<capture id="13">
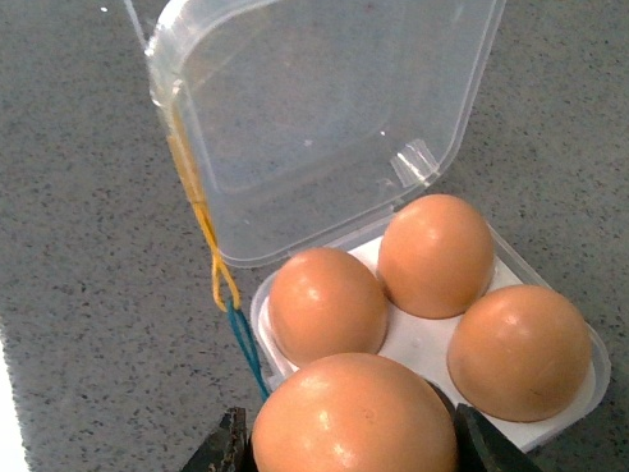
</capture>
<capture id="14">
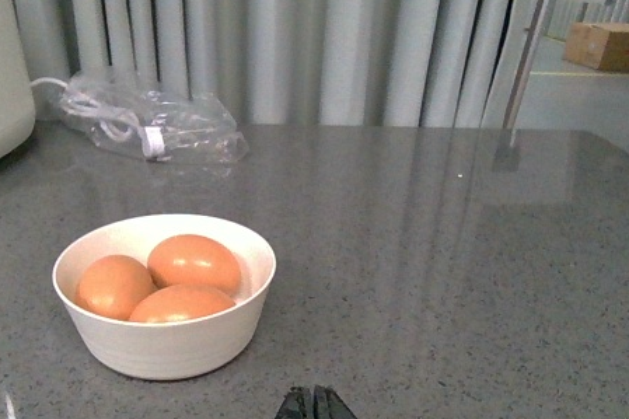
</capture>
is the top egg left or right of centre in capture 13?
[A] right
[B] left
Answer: [A]
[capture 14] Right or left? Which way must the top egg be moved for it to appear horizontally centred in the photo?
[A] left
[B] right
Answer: [B]
